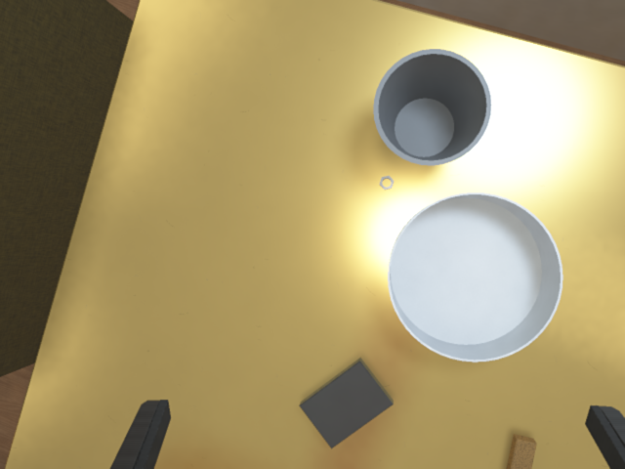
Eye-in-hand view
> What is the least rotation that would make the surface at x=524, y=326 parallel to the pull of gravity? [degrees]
2
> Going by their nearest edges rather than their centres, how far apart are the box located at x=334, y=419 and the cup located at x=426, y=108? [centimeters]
15.1
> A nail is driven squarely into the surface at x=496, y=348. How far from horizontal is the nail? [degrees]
1
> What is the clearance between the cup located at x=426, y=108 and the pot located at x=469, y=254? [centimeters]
2.3
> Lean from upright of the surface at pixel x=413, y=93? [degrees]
8
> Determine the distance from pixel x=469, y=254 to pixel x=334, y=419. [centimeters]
15.8
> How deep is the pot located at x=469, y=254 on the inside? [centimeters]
4.2
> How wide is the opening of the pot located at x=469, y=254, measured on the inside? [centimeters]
10.8
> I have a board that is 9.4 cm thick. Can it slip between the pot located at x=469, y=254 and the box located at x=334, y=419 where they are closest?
No.
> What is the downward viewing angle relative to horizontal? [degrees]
82
